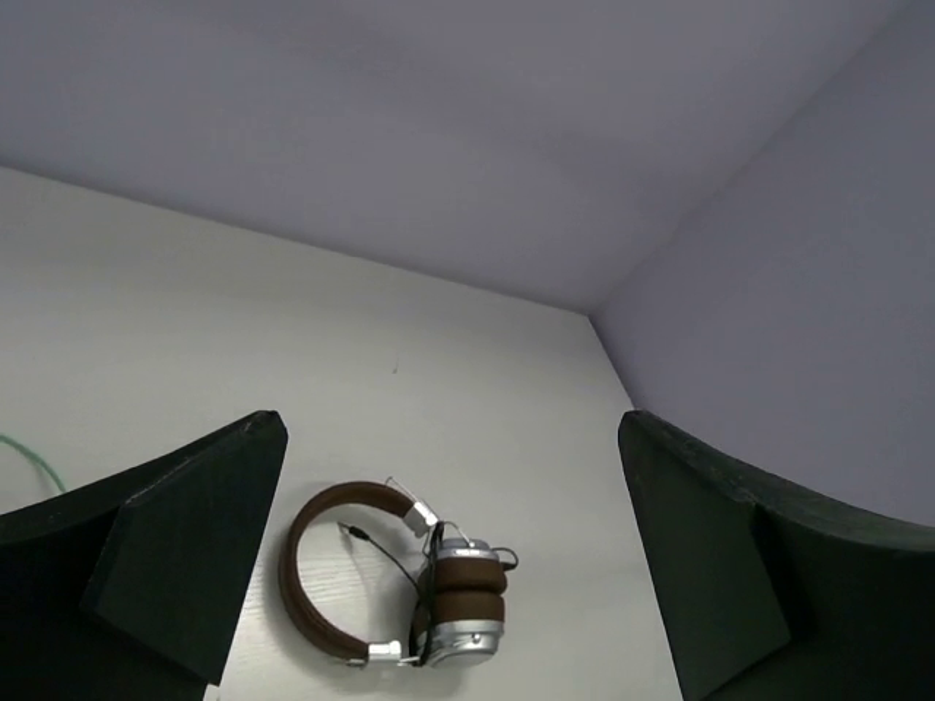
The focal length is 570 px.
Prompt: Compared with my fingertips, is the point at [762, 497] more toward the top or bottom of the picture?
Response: The point at [762, 497] is nearer the bottom of the picture than the fingertips.

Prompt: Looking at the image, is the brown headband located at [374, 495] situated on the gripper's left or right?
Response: Hmm, left.

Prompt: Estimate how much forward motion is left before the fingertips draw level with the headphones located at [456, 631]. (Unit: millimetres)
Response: Around 35 millimetres to go.

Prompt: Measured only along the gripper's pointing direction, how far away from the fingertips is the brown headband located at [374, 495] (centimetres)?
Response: The brown headband located at [374, 495]: 15.0 centimetres.

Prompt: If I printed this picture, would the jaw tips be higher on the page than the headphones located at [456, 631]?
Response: Yes.

